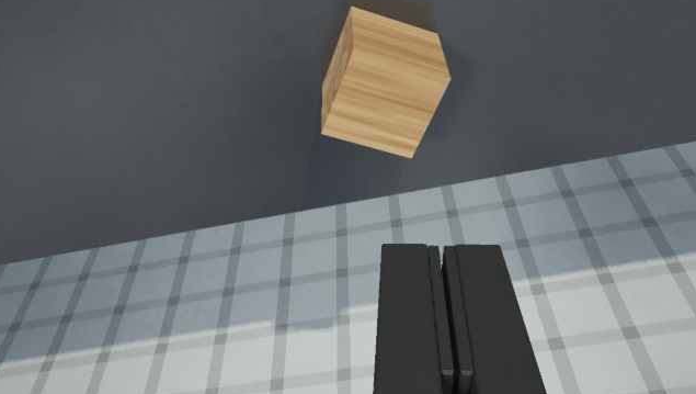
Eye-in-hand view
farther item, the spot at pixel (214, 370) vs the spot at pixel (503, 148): spot at pixel (214, 370)
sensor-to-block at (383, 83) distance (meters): 0.134
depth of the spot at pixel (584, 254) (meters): 0.266
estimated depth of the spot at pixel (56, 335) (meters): 0.296
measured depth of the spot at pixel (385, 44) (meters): 0.136
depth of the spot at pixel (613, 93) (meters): 0.161
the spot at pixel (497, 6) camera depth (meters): 0.146
